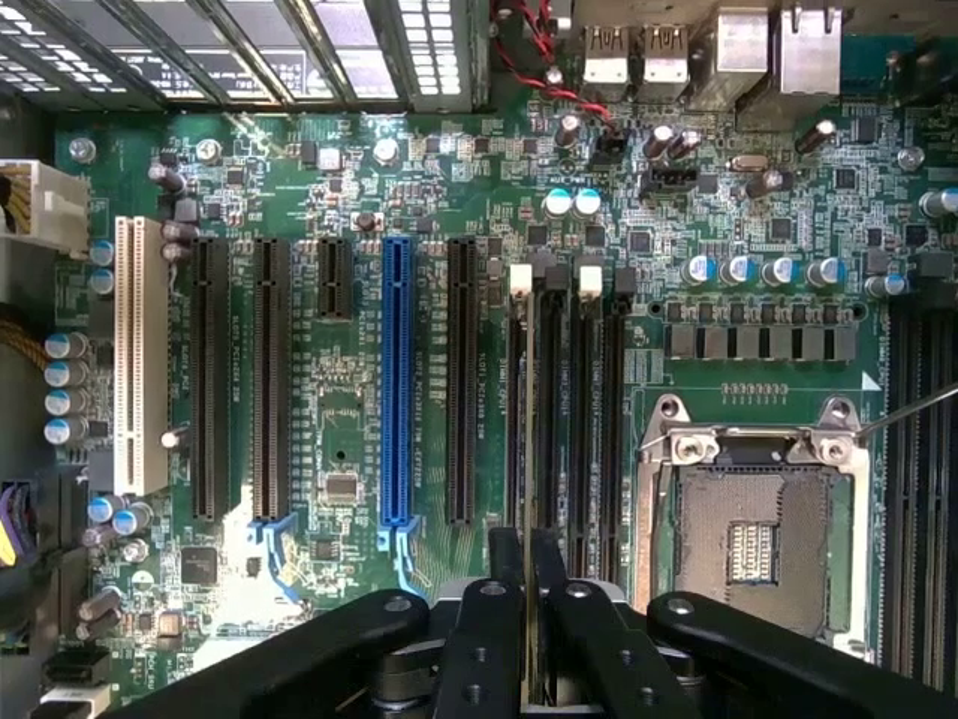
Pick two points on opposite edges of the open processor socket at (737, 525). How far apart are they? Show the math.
True size ~ 7.6 cm
Opposite edges: (637, 525), (867, 527)
Size in the image = sqrt((867 - 637)**2 + (527 - 525)**2) = 230 px
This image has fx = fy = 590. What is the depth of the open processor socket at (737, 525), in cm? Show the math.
Depth = focal length * true size / size in the image = 590 * 7.6 / 230 = 19.5 cm
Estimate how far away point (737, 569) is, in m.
0.19
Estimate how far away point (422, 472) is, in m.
0.19
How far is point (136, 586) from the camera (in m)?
0.20
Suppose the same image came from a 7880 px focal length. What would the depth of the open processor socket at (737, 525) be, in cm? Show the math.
Depth = focal length * true size / size in the image = 7880 * 7.6 / 230 = 260.4 cm
